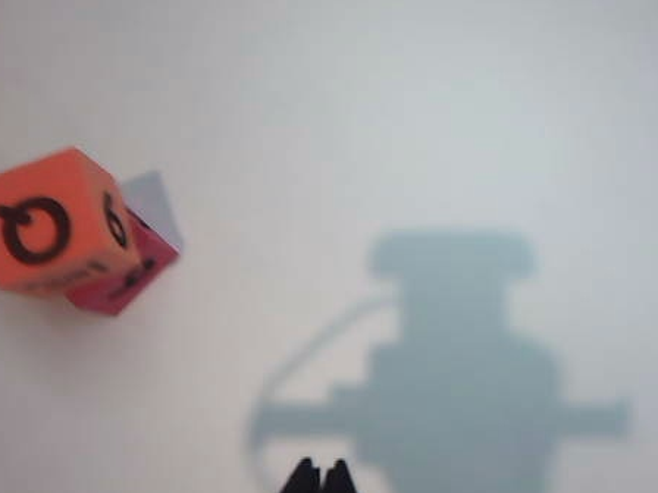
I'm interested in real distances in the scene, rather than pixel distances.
Q: Distance from point <438, 179> to point <187, 69>? Answer in a sentence.
A: Measured in 3D, the distance from point <187, 69> to point <438, 179> is 16.9 centimetres.
Q: If I drew a straight line from point <223, 332> to point <492, 87>, how long would it be? Answer in a sentence.
A: The segment joining point <223, 332> and point <492, 87> has a length of 22.1 centimetres.
Q: distance from camera to point <223, 332>? Tell me briefly.
A: The depth of point <223, 332> is 39.4 centimetres.
Q: Point <492, 87> — depth? Answer in a sentence.
A: From where the picture was taken, point <492, 87> is about 40.9 centimetres away.
Q: distance from camera to point <561, 335>? Tell me briefly.
A: Point <561, 335> appears at a camera distance of 38.4 centimetres.
Q: Find out if point <304, 253> is farther than 90 centimetres from the camera
True or false?
A: false
